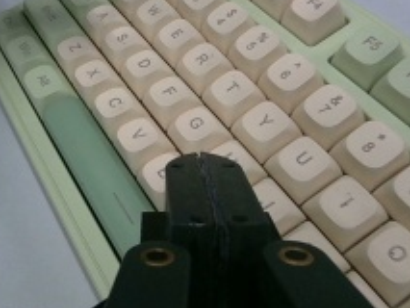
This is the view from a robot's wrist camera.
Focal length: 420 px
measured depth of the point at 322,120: 0.142 m
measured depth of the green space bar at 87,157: 0.149 m
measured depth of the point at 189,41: 0.171 m
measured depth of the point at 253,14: 0.178 m
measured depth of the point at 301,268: 0.065 m
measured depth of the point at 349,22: 0.169 m
